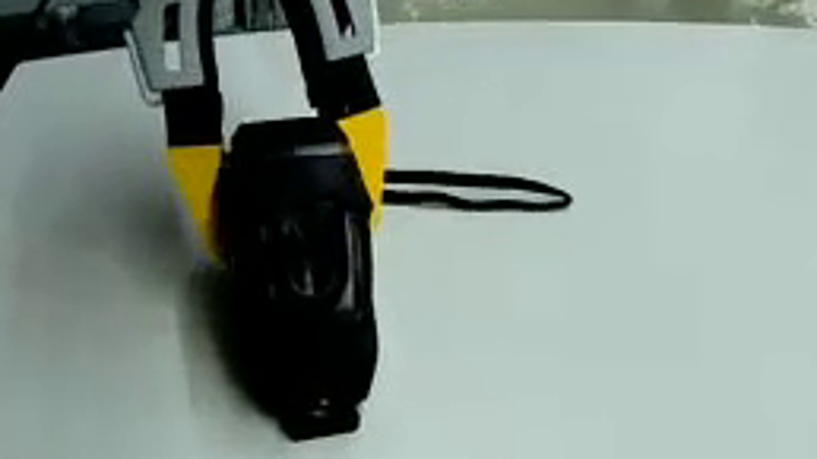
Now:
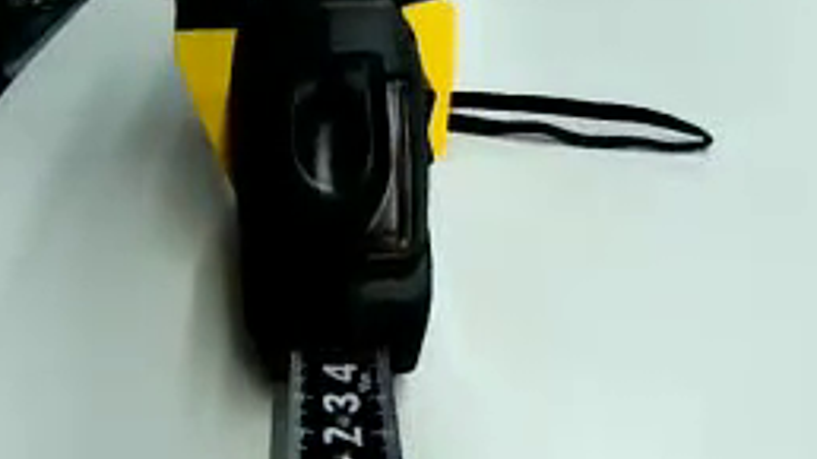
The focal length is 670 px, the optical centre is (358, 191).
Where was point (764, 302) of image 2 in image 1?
[619, 321]
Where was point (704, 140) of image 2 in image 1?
[566, 201]
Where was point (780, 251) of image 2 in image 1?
[630, 284]
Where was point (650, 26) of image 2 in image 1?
[521, 100]
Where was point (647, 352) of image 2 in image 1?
[536, 361]
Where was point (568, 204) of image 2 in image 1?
[466, 256]
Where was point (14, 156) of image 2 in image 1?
out of view
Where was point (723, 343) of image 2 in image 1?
[590, 351]
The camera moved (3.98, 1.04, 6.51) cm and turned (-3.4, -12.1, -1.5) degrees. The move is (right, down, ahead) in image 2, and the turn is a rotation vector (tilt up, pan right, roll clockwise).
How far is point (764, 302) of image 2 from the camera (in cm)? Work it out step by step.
In image 1: (619, 321)
Lens distortion: too large to triangulate
Depth ~ 17.7 cm
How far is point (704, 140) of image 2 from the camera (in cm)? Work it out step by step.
In image 1: (566, 201)
Lens distortion: too large to triangulate
Depth ~ 24.8 cm
